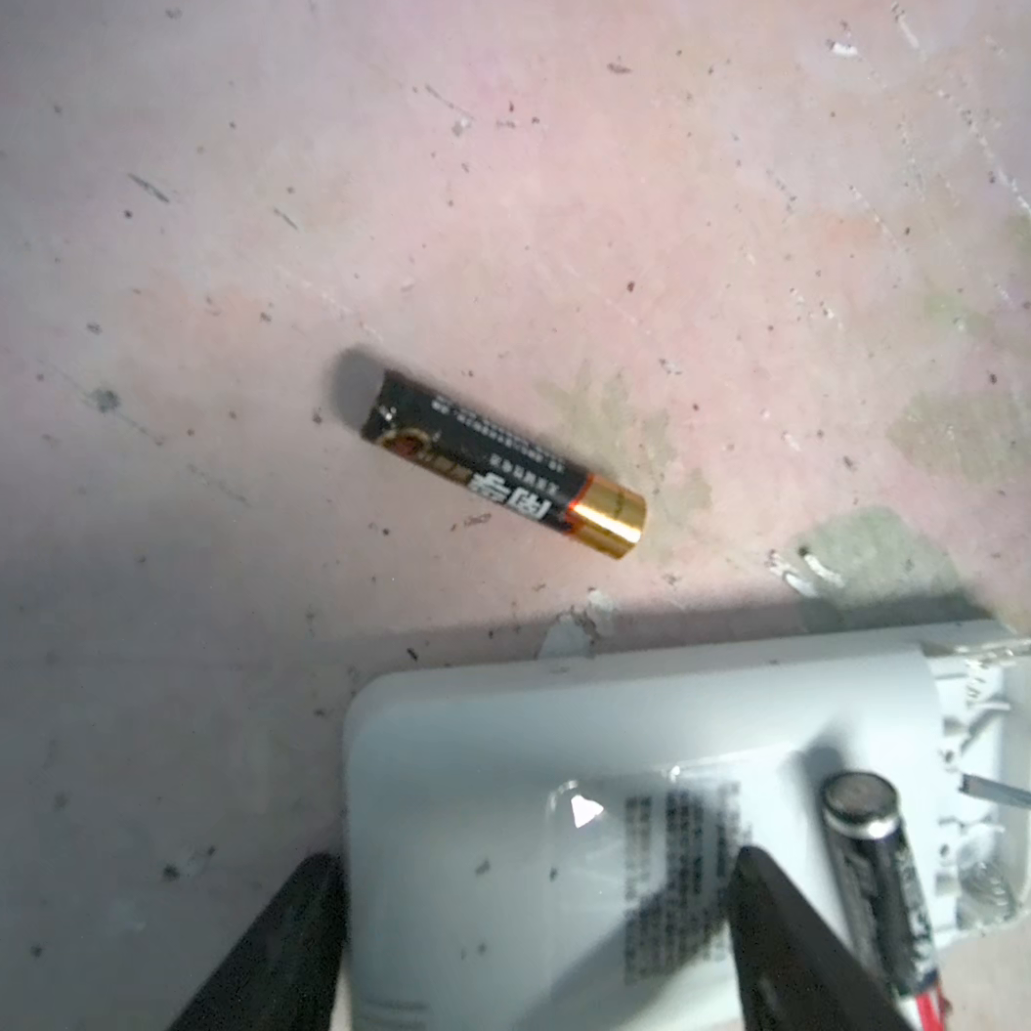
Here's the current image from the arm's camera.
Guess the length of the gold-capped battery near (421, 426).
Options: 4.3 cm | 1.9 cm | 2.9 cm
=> 4.3 cm
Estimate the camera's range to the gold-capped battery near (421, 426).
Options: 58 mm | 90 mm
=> 90 mm
